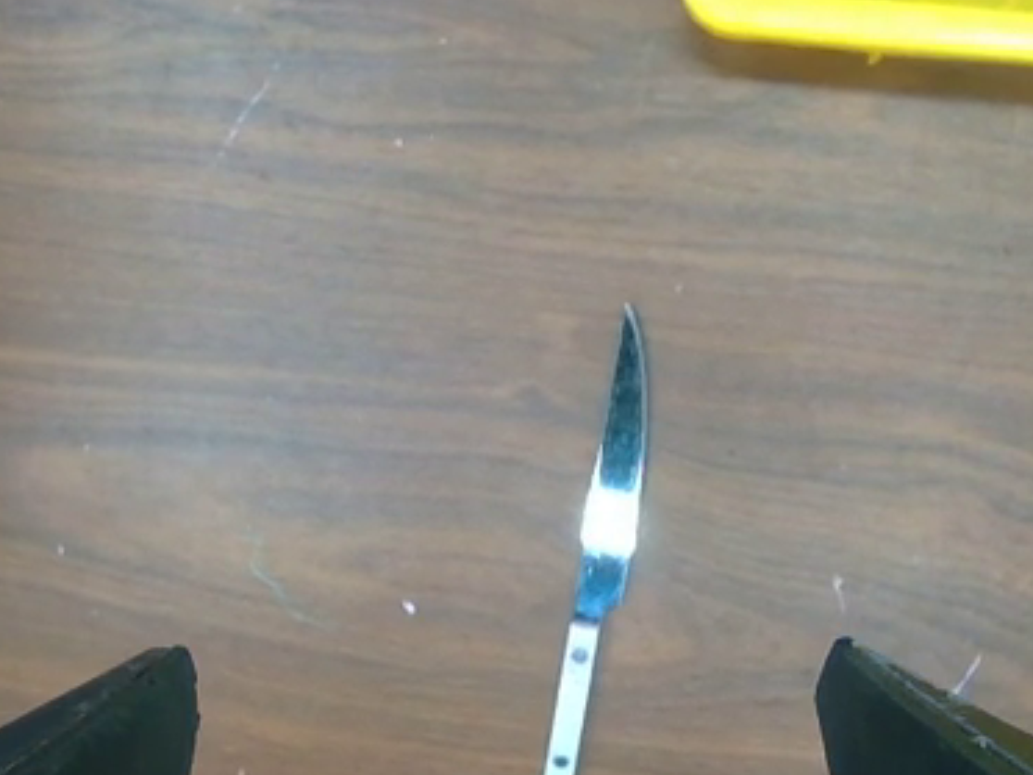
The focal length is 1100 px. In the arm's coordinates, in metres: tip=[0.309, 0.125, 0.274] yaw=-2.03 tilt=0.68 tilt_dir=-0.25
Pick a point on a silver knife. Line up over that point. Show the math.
Silver knife: pixel (612, 509)
Going straight down, the gripper lands at: (631, 425)
Offset right in the picture ≈ -0.006 m
Offset up in the picture ≈ -0.032 m
Picture right, in the arm's axes = (cos(yaw), sin(yaw)) = (cos(-2.03), sin(-2.03)) = (-0.443, -0.896)
Picture up, in the arm's axes = (-sin(yaw), cos(yaw)) = (0.896, -0.443)
Move = offset right × picture right + offset up × picture up = -0.006 × (-0.443, -0.896) + (-0.032) × (0.896, -0.443) = (-0.026, 0.020) m
New position = tip + move = (0.309, 0.125) + (-0.026, 0.020) = (0.283, 0.145) m
Length of the move = √((-0.026)² + 0.020²) = 0.033 m
Lined up before moving (within 0.02 m)? 0.033 ≥ 0.02, so no
